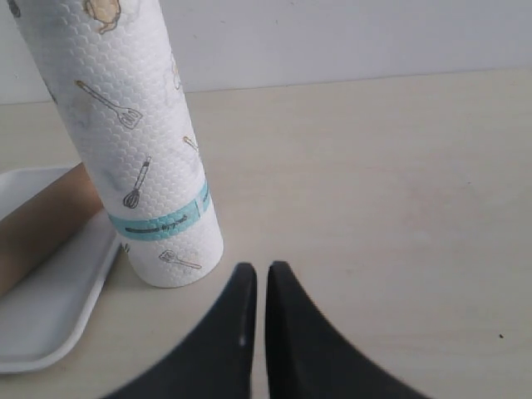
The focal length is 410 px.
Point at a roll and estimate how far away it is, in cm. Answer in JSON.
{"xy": [133, 137], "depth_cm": 25.8}
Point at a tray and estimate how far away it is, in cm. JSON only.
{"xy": [50, 307], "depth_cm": 34.0}
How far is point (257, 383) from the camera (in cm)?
27.4
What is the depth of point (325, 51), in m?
0.635
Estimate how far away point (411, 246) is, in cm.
35.7
